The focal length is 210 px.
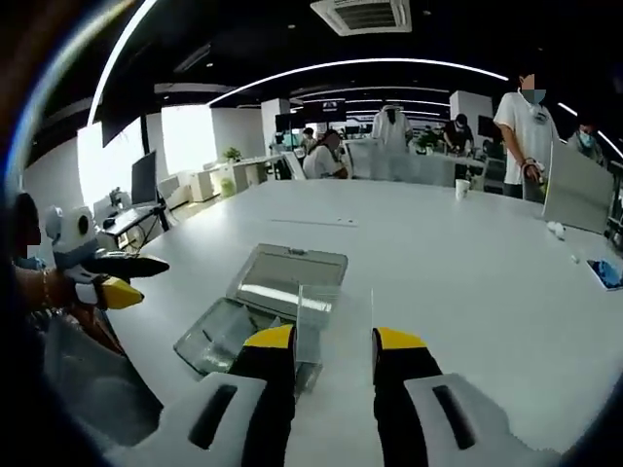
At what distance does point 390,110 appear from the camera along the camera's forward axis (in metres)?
2.040

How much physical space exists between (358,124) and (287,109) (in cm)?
233.4

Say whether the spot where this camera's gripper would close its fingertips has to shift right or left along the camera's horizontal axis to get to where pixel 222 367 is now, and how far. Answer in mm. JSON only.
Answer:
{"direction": "left", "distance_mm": 125}

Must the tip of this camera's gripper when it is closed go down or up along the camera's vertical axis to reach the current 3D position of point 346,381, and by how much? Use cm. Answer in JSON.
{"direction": "down", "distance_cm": 11.2}

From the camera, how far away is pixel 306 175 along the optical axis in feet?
7.202

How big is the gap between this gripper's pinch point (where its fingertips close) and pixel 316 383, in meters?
0.134

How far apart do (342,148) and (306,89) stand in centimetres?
430.9

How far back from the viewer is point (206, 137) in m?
4.239

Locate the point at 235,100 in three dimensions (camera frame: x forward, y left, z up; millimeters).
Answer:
(4589, 2693, 3994)

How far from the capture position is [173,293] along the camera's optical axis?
338mm

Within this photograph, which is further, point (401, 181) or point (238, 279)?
point (401, 181)

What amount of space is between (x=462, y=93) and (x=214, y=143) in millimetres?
6369

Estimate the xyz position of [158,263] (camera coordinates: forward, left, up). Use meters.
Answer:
(0.190, 0.210, -0.033)

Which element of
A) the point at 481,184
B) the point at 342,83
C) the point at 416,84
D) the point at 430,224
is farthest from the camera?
the point at 342,83

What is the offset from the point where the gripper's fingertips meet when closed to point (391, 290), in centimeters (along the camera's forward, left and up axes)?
(20.2, -9.9, -3.6)

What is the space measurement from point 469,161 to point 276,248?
9.961 feet

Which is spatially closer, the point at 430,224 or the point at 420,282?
the point at 420,282

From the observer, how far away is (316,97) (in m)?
5.394

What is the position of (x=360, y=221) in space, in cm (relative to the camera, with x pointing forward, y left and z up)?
(60.3, -9.9, 4.7)

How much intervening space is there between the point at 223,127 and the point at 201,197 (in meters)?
2.266

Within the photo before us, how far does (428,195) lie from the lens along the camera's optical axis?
0.822 metres

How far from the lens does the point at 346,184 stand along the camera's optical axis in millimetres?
1047

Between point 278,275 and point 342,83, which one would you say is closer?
point 278,275

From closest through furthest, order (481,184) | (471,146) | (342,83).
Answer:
(481,184)
(471,146)
(342,83)

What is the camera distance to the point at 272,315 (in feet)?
0.799

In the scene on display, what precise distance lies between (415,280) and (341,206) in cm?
43.9

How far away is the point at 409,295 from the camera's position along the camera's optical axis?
314 millimetres
